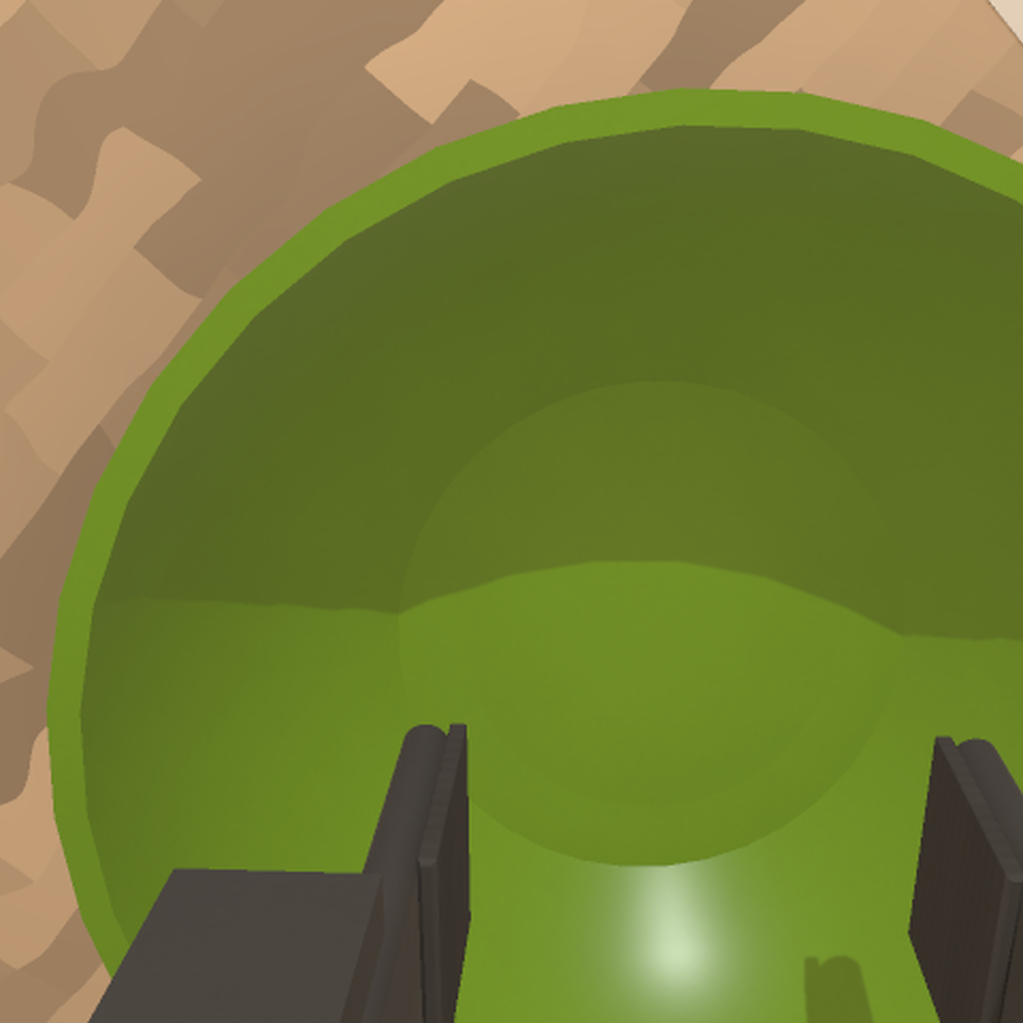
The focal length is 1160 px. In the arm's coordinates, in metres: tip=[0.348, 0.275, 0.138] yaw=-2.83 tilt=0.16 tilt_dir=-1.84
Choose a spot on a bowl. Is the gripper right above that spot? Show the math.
Bowl: pixel (691, 559)
Where the gripper would land: (643, 681)
Gap right in the picture ~ 0.006 m
Gap up in the picture ~ 0.017 m
Picture right, in the arm's axes = (cos(yaw), sin(yaw)) = (cos(-2.83), sin(-2.83)) = (-0.952, -0.307)
Picture up, in the arm's axes = (-sin(yaw), cos(yaw)) = (0.307, -0.952)
Move = gap right * picture right + gap up * picture up = 0.006 * (-0.952, -0.307) + 0.017 * (0.307, -0.952) = (0.000, -0.018) m
New position = tip + move = (0.348, 0.275) + (0.000, -0.018) = (0.348, 0.257) m
Distance to move = sqrt(0.000**2 + (-0.018)**2) = 0.018 m
Lined up (within 0.02 m)? 0.018 < 0.02, so yes
